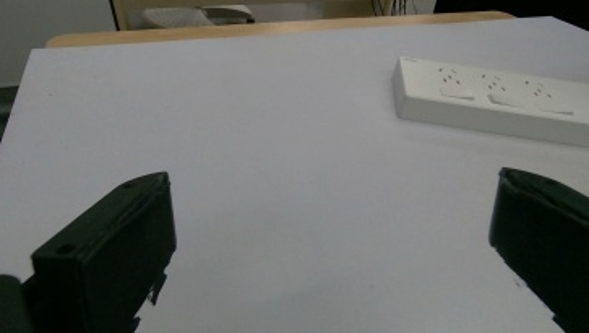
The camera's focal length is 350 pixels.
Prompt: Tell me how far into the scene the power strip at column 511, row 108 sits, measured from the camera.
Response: 0.310 m

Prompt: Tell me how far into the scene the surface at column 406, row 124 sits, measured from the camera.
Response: 0.319 m

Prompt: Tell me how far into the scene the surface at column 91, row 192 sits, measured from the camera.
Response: 0.226 m

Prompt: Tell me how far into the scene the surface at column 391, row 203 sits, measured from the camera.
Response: 0.242 m

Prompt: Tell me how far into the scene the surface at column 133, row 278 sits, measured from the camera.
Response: 0.073 m

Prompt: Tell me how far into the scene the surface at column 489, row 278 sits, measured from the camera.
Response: 0.203 m

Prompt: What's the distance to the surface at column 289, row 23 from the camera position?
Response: 0.543 m

